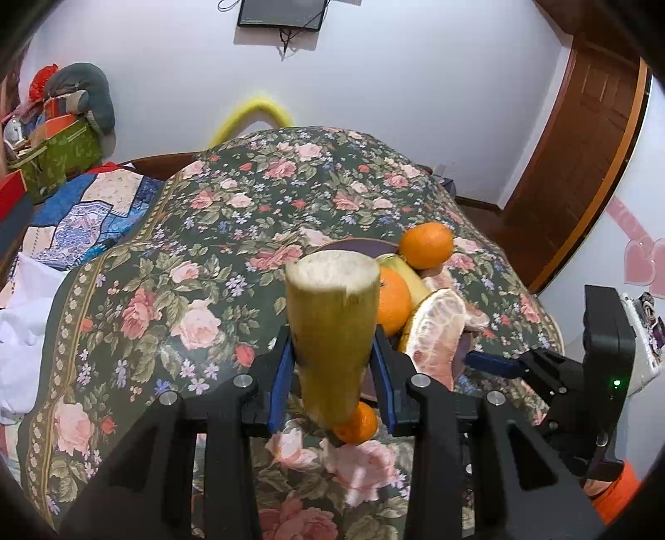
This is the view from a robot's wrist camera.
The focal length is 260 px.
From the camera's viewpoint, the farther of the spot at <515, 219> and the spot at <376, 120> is the spot at <515, 219>.
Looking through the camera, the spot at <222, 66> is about 0.889 m away.
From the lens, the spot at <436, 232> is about 0.255 m away.
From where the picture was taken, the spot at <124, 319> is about 0.182 m away.
